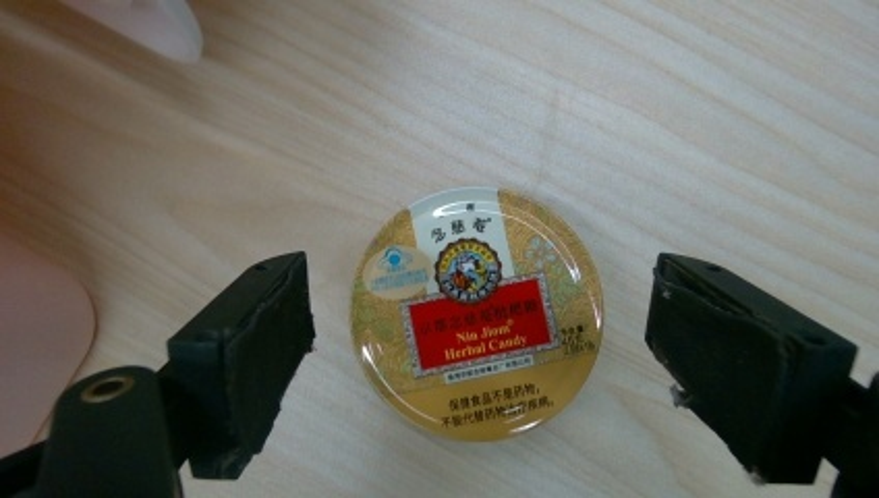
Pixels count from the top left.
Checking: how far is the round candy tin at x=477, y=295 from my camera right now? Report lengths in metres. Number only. 0.12
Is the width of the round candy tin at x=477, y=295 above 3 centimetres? yes
